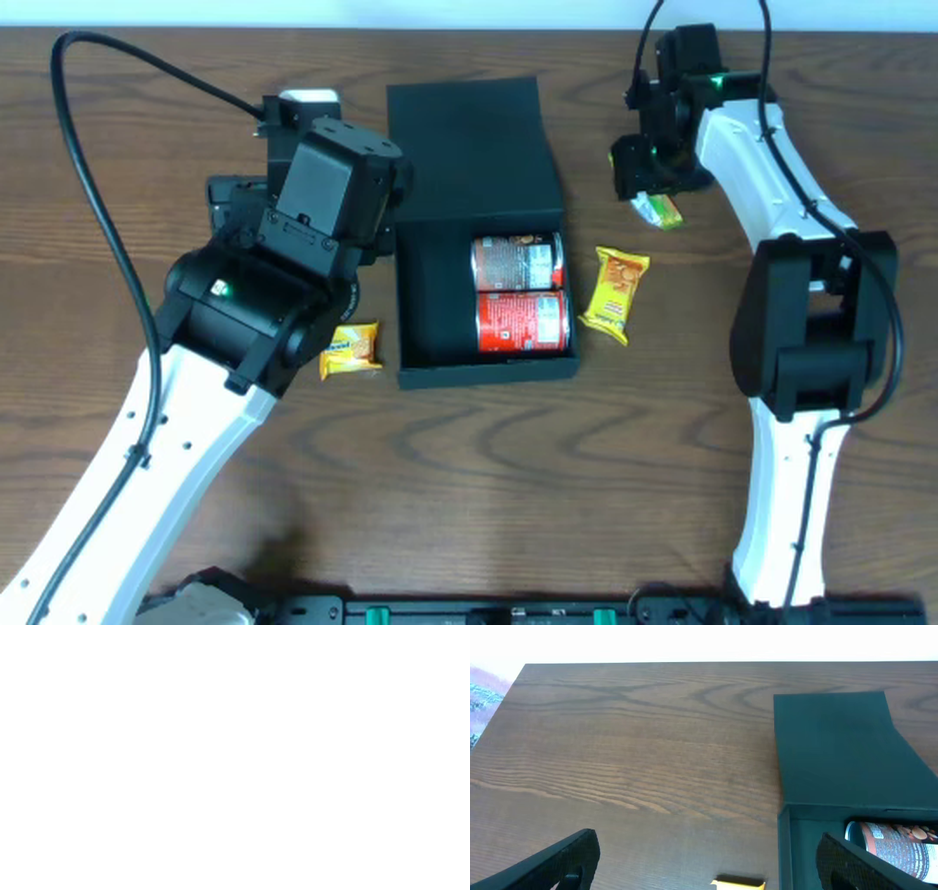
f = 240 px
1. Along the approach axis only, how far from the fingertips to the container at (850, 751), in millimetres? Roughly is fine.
264
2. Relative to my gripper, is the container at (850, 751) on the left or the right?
right
